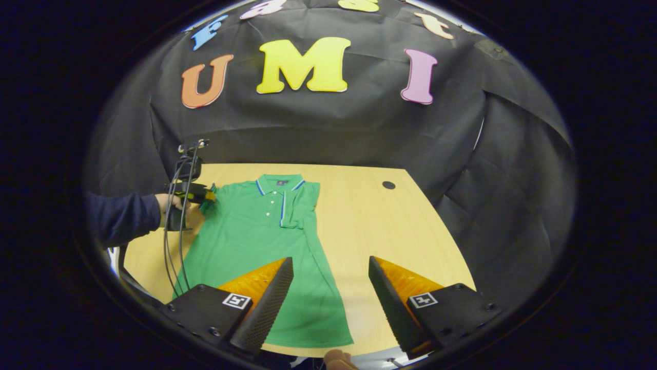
Point (223, 290) and point (302, 237): how much farther off is the second one? No need to be exact. Say it as you would aloud.
Answer:
thirteen inches
Now determine: point (314, 310) or point (341, 224), which is farther from the camera?
Answer:
point (341, 224)
Checking: how far is point (327, 289) from my camera right now? No need to be exact. Say it as you would aloud.
Answer:
eleven inches
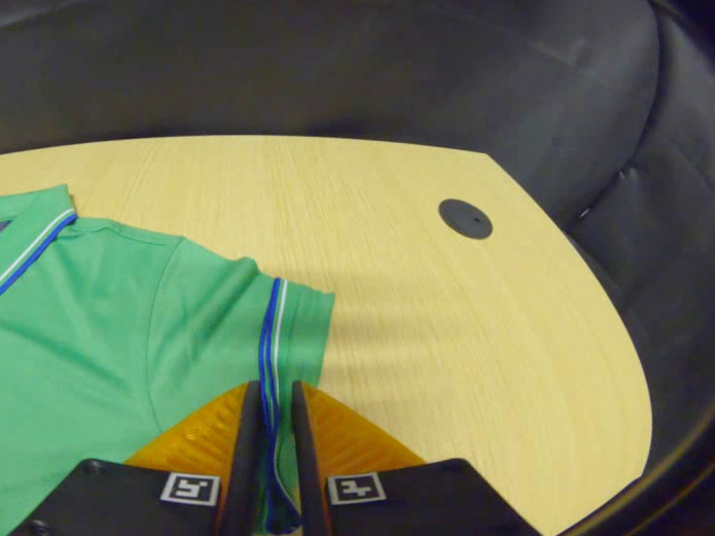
Now determine: point (244, 252) or point (139, 292), which is farther from the camera?
Answer:
point (244, 252)
Checking: how far is point (372, 208) from my camera right now? No need to be exact. Say it as you would aloud.
Answer:
ten inches
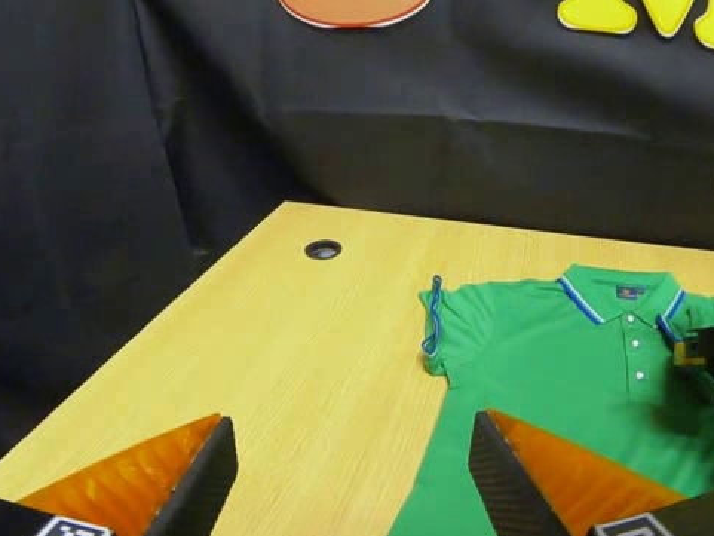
Checking: how far is point (637, 205) from my camera right now? No need to be exact. Say it as you would aloud.
Answer:
twenty-five inches
